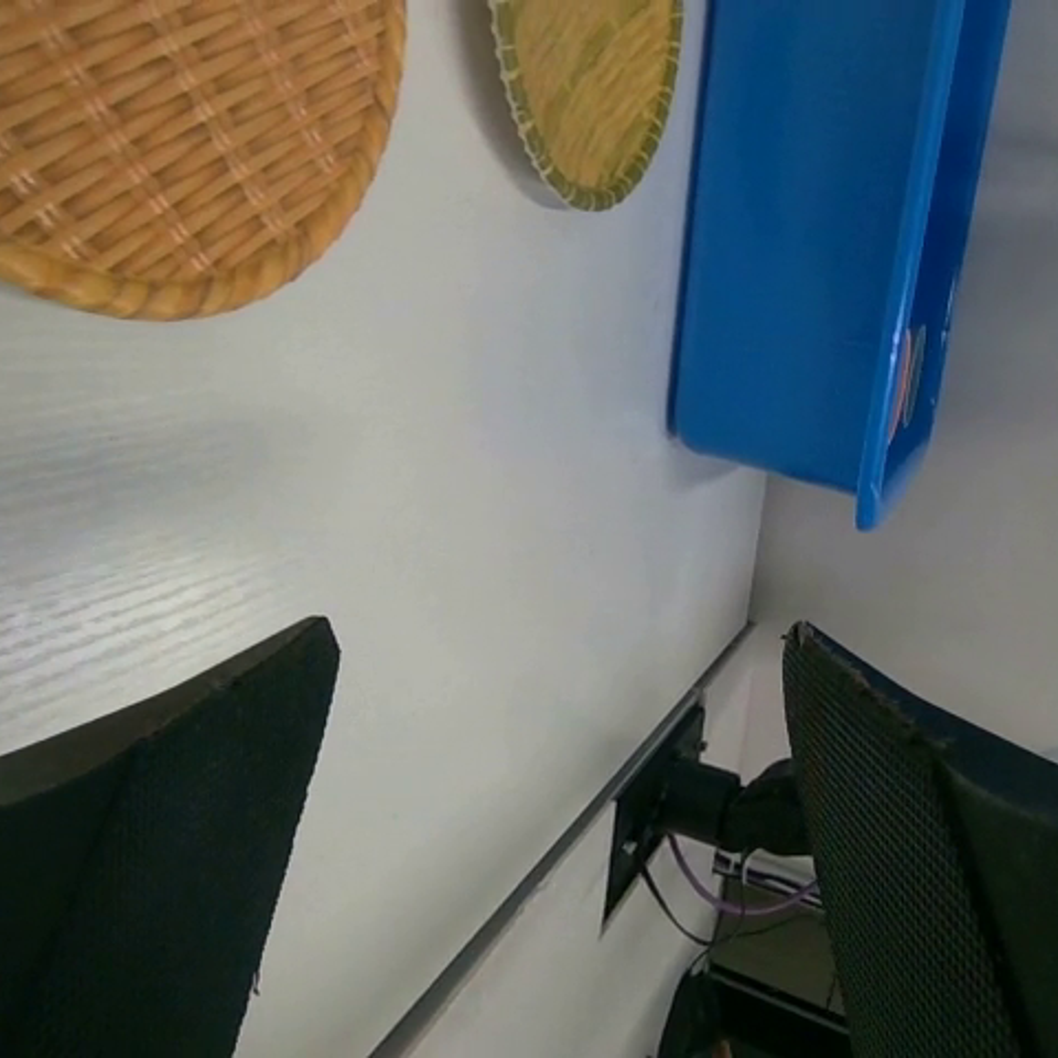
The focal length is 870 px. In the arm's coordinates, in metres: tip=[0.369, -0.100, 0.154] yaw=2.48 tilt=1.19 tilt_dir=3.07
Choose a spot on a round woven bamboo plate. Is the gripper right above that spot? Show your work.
Round woven bamboo plate: pixel (150, 159)
Spot straight below the gripper: (35, 518)
Gap right in the picture ≈ 0.035 m
Gap up in the picture ≈ 0.082 m
Picture right, in the arm's axes = (cos(yaw), sin(yaw)) = (cos(2.48), sin(2.48)) = (-0.789, 0.614)
Picture up, in the arm's axes = (-sin(yaw), cos(yaw)) = (-0.614, -0.789)
Move = gap right × picture right + gap up × picture up = 0.035 × (-0.789, 0.614) + 0.082 × (-0.614, -0.789) = (-0.078, -0.043) m
New position = tip + move = (0.369, -0.100) + (-0.078, -0.043) = (0.291, -0.143) m
Length of the move = √((-0.078)² + (-0.043)²) = 0.089 m
Lined up (within 0.02 m)? 0.089 ≥ 0.02, so no
